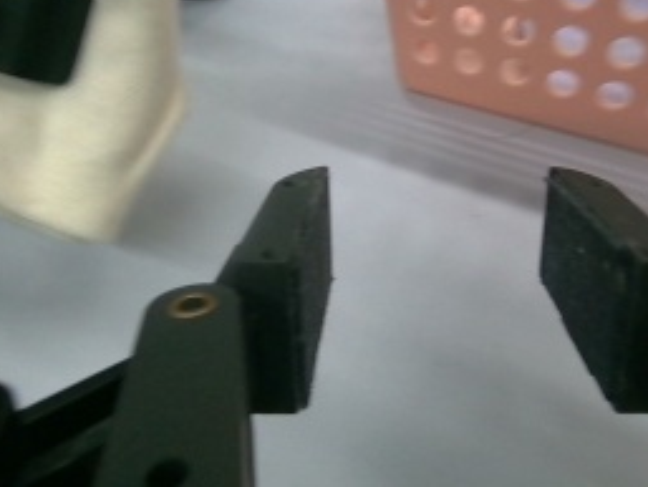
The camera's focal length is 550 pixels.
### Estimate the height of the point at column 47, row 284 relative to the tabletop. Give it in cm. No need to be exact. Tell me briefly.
Relative to the tabletop, the height of the point at column 47, row 284 is 0cm.

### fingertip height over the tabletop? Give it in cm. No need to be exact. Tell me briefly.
The tool tip's height over the tabletop is 4cm.

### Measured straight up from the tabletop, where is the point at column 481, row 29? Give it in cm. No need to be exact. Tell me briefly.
The point at column 481, row 29 is 4cm above the tabletop.

